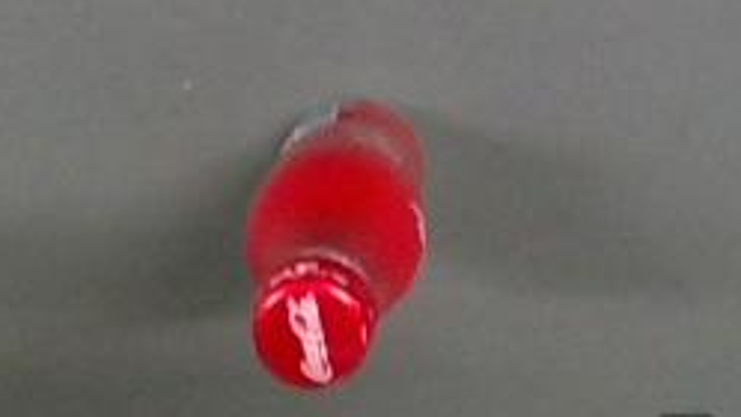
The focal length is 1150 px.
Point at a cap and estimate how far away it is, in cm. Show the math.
Pixel: (316, 311)
Opposite edges: (315, 260), (315, 385)
Span in pixels = 385 - 260 = 125 px
Real span ≈ 2.8 cm
Depth = focal length · real span / span in pixels = 1150 · 2.8 / 125 = 25.8 cm
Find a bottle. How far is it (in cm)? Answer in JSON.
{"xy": [337, 221], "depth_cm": 29.1}
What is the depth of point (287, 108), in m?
0.44
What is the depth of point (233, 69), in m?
0.44
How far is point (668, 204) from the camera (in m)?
0.44
